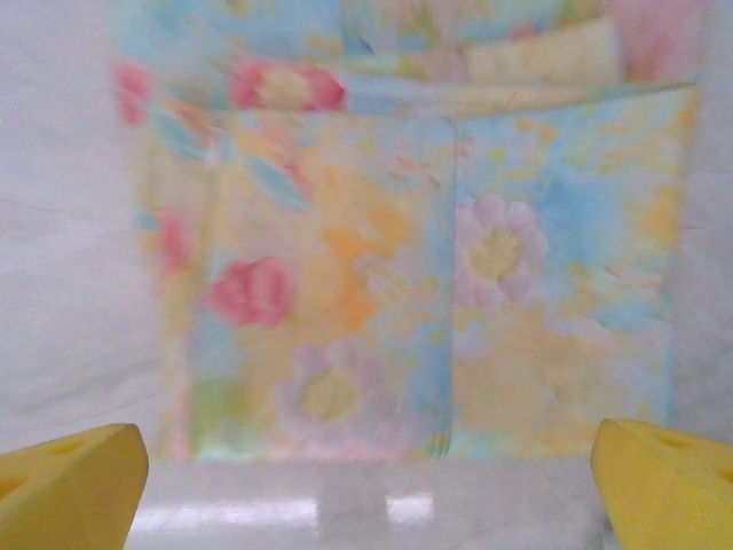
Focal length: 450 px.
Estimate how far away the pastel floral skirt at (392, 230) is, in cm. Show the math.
Actual size ≈ 24.6 cm
Edge pixels: (140, 230), (677, 230)
Size in pixels = 677 - 140 = 537 px
Distance = focal length * actual size / size in pixels = 450 * 24.6 / 537 = 20.6 cm
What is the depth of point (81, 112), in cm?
20.4
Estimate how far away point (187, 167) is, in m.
0.20
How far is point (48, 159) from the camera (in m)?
0.21
